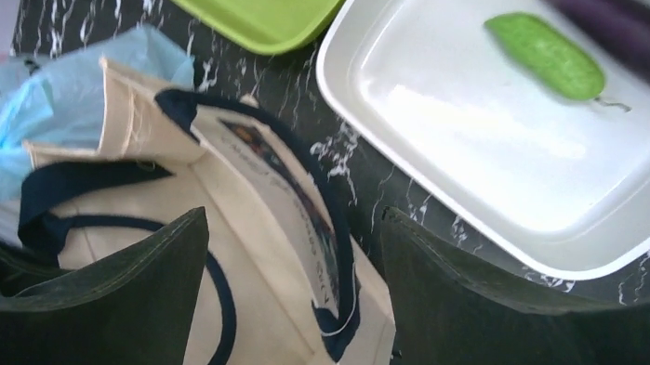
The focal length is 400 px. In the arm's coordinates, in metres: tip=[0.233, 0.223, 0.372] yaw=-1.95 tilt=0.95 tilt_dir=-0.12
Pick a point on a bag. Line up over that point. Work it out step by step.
Bag: at (293, 325)
Going straight down, the gripper lands at: (388, 187)
Gap right in the picture: about -0.075 m
Gap up in the picture: about -0.128 m
Picture right, in the arm's axes = (cos(yaw), sin(yaw)) = (cos(-1.95), sin(-1.95)) = (-0.370, -0.929)
Picture up, in the arm's axes = (-sin(yaw), cos(yaw)) = (0.929, -0.370)
Move = gap right * picture right + gap up * picture up = -0.075 * (-0.370, -0.929) + (-0.128) * (0.929, -0.370) = (-0.091, 0.117) m
New position = tip + move = (0.233, 0.223) + (-0.091, 0.117) = (0.142, 0.340) m
Length of the move = sqrt((-0.091)^2 + 0.117^2) = 0.148 m
Lined up before moving (within 0.02 m)? 0.148 >= 0.02, so no
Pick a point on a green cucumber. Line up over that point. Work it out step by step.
Green cucumber: at (531, 40)
Going straight down, the gripper lands at: (388, 187)
Gap right in the picture: about 0.149 m
Gap up in the picture: about 0.152 m
Picture right, in the arm's axes = (cos(yaw), sin(yaw)) = (cos(-1.95), sin(-1.95)) = (-0.370, -0.929)
Picture up, in the arm's axes = (-sin(yaw), cos(yaw)) = (0.929, -0.370)
Move = gap right * picture right + gap up * picture up = 0.149 * (-0.370, -0.929) + 0.152 * (0.929, -0.370) = (0.086, -0.195) m
New position = tip + move = (0.233, 0.223) + (0.086, -0.195) = (0.319, 0.028) m
Length of the move = sqrt(0.086^2 + (-0.195)^2) = 0.213 m
Lined up before moving (within 0.02 m)? 0.213 >= 0.02, so no
